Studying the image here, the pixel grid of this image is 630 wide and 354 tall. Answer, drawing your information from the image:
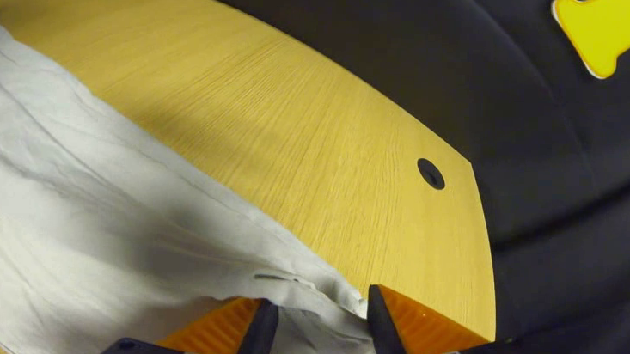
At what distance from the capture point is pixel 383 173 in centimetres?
30.1

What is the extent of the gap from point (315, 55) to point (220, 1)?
0.693 feet

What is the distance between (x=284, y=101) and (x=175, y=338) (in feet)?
0.867

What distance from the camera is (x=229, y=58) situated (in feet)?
0.932

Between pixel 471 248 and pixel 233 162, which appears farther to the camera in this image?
pixel 471 248

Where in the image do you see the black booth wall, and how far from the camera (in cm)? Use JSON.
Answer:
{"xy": [542, 139], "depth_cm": 37.0}

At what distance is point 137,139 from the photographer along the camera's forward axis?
15.7 cm

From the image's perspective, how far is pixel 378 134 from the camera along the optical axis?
0.354m

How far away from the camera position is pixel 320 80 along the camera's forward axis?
1.191ft

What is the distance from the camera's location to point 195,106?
214 mm

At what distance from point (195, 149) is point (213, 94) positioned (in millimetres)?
80

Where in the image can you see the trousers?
[51, 199]

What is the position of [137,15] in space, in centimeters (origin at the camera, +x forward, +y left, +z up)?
(24.9, 23.9, 24.2)

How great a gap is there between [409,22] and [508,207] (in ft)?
1.548

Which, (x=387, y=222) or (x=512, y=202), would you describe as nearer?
(x=387, y=222)

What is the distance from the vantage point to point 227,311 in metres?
0.111

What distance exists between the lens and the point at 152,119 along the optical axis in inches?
7.19

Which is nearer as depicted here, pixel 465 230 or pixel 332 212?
pixel 332 212

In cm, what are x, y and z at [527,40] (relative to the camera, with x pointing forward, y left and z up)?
(25.2, -29.4, 21.3)
